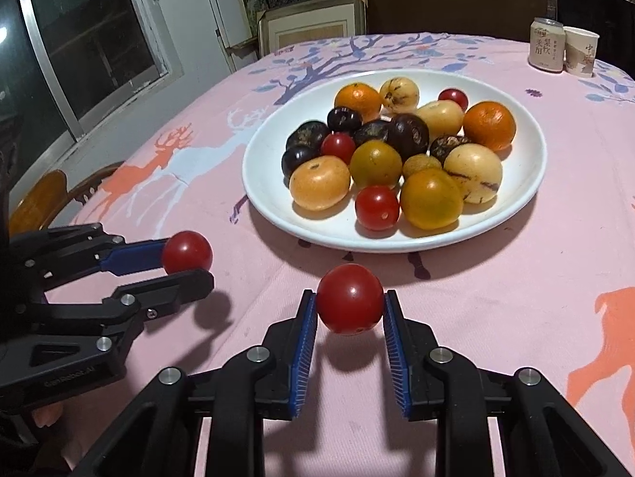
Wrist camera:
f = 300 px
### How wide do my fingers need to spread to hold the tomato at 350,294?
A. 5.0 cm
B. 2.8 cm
B

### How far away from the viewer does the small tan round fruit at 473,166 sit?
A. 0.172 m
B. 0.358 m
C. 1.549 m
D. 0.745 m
A

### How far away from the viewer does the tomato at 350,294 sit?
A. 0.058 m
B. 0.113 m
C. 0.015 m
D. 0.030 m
B

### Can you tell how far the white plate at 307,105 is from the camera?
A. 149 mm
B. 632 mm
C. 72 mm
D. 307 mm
D

